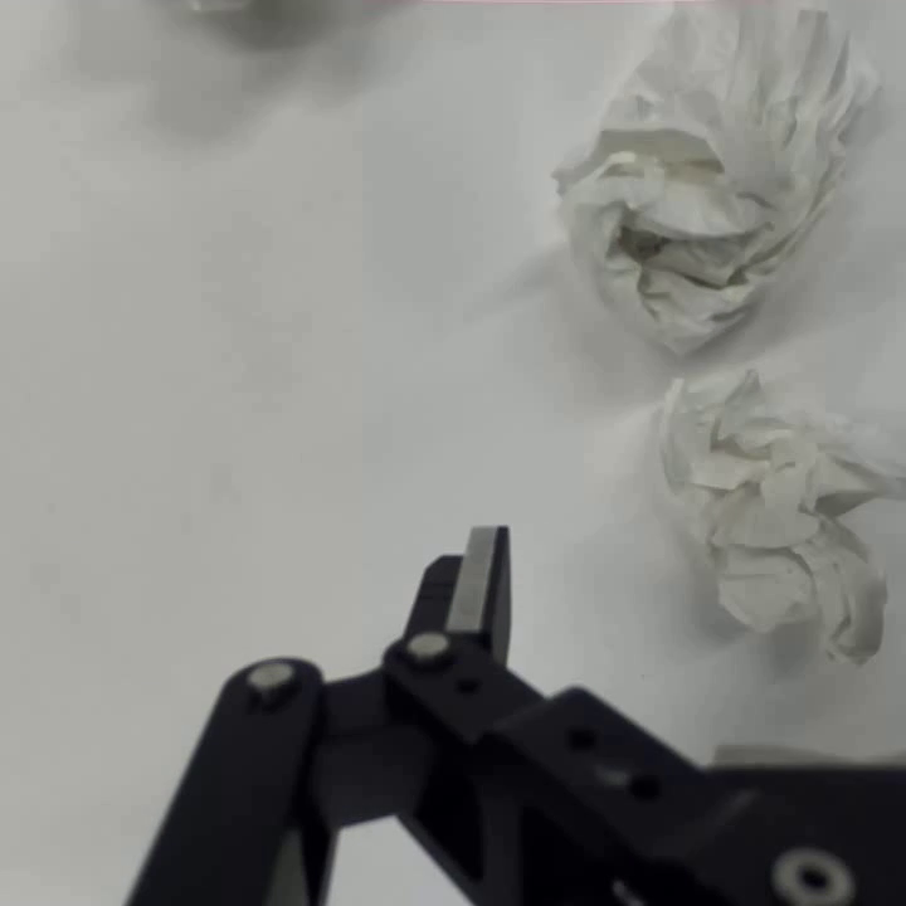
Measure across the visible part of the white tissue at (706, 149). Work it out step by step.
Actual span: about 4.4 cm
Endpoints: (623, 89), (811, 226)
Span in the image = sqrt((811 - 623)^2 + (226 - 89)^2) = 233 px
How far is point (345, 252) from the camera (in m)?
0.171
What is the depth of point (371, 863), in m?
0.234
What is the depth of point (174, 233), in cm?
16.6
